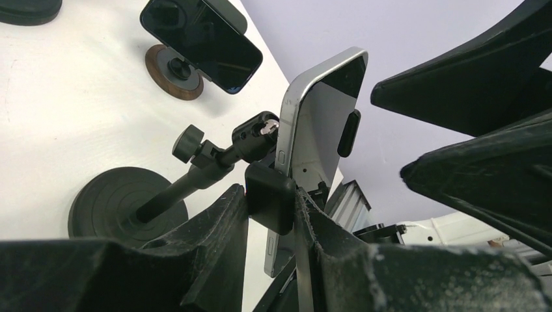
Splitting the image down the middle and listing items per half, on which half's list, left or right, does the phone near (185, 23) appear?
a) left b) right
a
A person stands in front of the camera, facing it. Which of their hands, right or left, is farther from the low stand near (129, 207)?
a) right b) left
b
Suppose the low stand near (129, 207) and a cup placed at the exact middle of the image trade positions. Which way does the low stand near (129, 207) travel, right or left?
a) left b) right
b
